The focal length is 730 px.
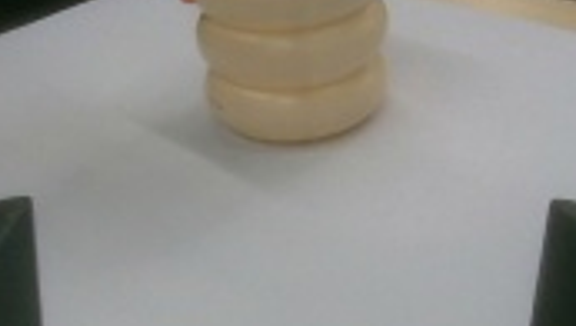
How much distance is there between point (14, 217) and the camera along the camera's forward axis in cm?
8.6

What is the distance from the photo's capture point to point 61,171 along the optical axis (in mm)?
385

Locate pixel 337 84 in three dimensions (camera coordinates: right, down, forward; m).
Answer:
(0.024, -0.039, 0.375)

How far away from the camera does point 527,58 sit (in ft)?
1.497

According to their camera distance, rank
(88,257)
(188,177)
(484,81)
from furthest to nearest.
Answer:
(484,81), (188,177), (88,257)

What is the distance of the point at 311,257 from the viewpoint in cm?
31.4

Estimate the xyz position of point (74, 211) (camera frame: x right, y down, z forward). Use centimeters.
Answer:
(-10.7, 2.4, 35.3)

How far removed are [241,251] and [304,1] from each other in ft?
0.393

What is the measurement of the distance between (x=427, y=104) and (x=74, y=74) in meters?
0.235

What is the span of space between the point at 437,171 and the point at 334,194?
53 millimetres

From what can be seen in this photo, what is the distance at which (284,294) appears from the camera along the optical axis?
29.5cm

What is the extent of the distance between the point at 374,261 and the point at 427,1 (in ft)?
0.952

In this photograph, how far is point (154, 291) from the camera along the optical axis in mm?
302

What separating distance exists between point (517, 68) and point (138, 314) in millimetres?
277

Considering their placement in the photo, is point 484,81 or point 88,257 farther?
point 484,81

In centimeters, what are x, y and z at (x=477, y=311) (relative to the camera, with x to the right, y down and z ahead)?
(7.1, 5.6, 28.1)

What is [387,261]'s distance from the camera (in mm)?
308

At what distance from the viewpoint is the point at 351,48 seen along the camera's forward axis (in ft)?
1.200

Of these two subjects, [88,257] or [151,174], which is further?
[151,174]

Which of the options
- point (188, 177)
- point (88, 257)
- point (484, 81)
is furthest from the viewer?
point (484, 81)

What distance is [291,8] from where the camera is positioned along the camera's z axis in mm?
345

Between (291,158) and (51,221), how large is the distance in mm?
126
